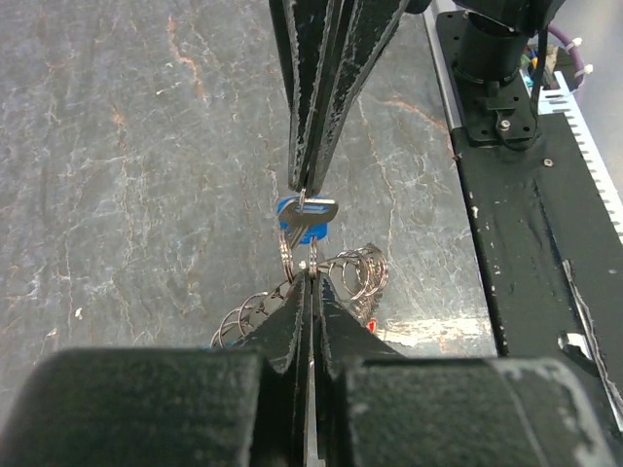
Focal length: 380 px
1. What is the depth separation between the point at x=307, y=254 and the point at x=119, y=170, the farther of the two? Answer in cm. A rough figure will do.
6 centimeters.
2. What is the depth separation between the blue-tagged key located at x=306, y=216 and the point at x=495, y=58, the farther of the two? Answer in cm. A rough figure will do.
20 centimeters.
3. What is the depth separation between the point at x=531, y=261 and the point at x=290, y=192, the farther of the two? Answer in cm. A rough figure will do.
5 centimeters.
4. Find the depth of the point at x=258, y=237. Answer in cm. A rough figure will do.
35 centimeters.
